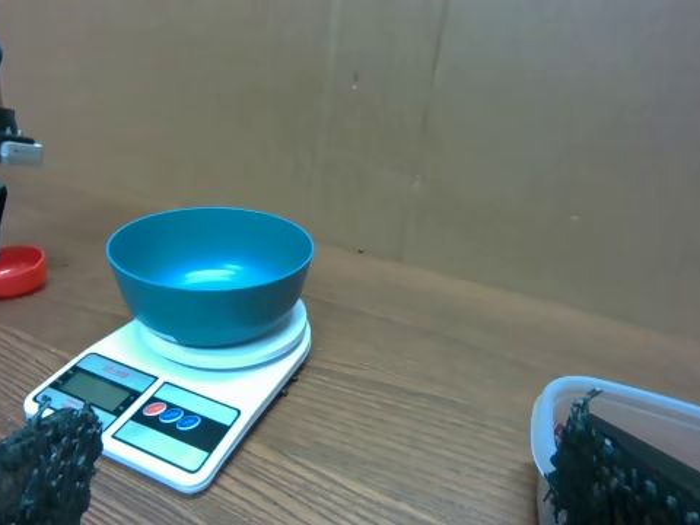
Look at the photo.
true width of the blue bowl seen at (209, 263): 136 millimeters
